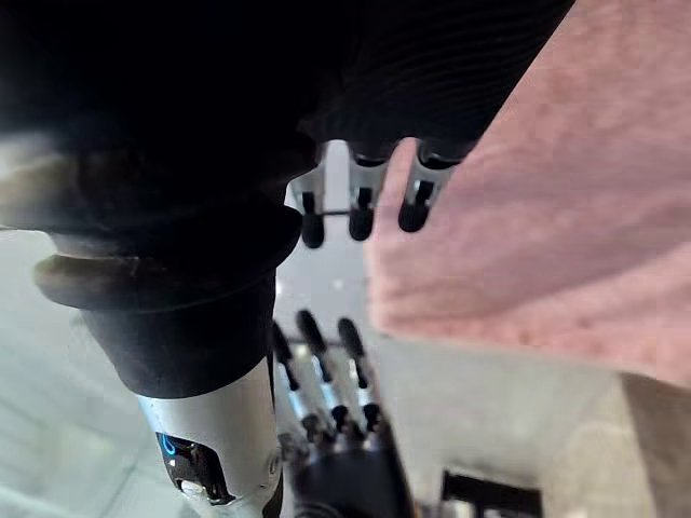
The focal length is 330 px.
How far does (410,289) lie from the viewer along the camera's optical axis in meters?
0.226

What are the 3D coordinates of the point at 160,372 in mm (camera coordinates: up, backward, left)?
(-20, -64, 34)

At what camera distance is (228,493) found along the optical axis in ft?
0.258

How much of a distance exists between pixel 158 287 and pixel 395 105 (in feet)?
0.191

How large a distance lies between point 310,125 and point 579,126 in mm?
121

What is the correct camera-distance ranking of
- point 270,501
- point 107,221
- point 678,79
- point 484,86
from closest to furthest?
point 107,221, point 484,86, point 270,501, point 678,79

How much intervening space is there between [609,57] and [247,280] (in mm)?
173

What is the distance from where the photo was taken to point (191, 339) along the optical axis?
61 mm

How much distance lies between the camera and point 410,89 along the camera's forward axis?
0.214 feet

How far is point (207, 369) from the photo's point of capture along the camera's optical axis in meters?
0.067

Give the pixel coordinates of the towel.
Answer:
(541,226)

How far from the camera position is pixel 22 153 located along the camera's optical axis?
0.039m

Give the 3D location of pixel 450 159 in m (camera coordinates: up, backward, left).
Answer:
(0.034, -0.098, -0.035)

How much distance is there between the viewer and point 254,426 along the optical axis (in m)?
0.076

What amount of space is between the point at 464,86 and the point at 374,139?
2.4 centimetres

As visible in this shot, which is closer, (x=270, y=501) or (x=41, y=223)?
(x=41, y=223)

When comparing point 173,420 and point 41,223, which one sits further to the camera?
point 173,420

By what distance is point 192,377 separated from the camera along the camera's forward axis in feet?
0.220
